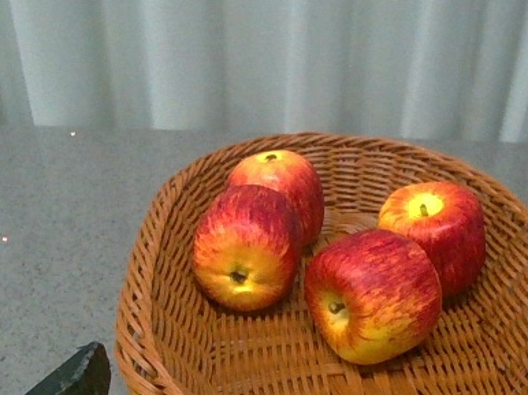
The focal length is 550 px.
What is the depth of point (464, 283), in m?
0.323
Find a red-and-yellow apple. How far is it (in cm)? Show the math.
Location: (248, 234)
Edge pixels: (236, 310), (257, 186)
Apparent size = √((257 − 236)² + (310 − 186)²) = 126 px
Physical size ≈ 7.5 cm
Depth = focal length × physical size ÷ apparent size = 550 × 7.5 ÷ 126 = 32.7 cm
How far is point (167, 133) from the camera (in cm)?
64.7
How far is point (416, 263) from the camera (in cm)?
27.3
